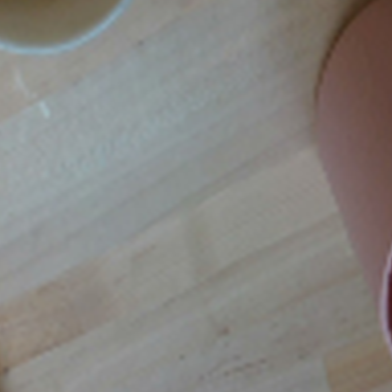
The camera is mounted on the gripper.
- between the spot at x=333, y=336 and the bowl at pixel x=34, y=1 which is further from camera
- The spot at x=333, y=336
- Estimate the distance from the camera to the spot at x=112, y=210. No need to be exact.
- 26 cm
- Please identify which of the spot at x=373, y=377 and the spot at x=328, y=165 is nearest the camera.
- The spot at x=328, y=165
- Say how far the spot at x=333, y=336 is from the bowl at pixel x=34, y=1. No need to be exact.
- 21 cm
